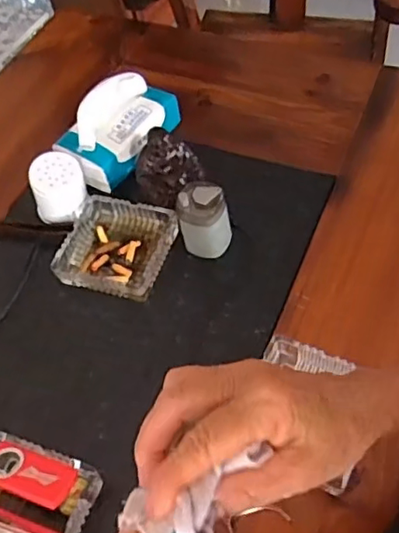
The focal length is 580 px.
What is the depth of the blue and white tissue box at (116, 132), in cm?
78.1
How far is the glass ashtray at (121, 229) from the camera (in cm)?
71.4
